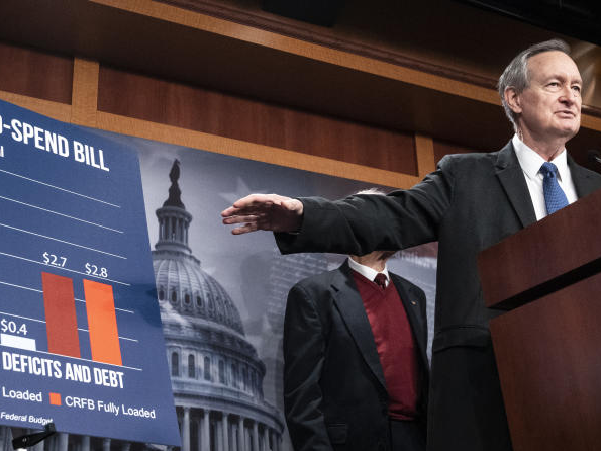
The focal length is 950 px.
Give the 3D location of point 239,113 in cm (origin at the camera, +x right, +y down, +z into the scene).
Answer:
(-24, -44, 378)

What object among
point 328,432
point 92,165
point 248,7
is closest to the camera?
point 92,165

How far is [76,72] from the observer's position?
347cm

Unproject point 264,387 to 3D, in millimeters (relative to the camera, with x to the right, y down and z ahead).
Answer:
(-124, 554, 3236)

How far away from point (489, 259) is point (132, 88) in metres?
2.34

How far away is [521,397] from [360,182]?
245cm

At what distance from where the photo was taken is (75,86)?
3449mm

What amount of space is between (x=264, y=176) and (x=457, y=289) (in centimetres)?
199

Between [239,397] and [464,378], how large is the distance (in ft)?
5.52

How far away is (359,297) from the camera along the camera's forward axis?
3.00 metres

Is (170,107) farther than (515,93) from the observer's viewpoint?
Yes

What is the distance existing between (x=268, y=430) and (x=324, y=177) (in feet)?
3.55

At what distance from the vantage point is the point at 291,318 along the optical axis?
3048 mm

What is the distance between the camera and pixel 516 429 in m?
1.44

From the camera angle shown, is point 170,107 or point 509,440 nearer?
point 509,440

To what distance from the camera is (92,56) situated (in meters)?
3.53

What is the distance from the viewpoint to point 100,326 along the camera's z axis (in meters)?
2.00

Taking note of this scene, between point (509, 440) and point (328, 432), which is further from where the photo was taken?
point (328, 432)

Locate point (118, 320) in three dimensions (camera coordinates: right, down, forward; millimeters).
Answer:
(-390, 203, 2048)

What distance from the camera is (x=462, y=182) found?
1820 millimetres

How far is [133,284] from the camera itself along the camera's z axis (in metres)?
2.13

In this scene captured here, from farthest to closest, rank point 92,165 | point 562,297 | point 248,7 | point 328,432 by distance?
point 248,7 → point 328,432 → point 92,165 → point 562,297

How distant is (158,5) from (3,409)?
1966 mm
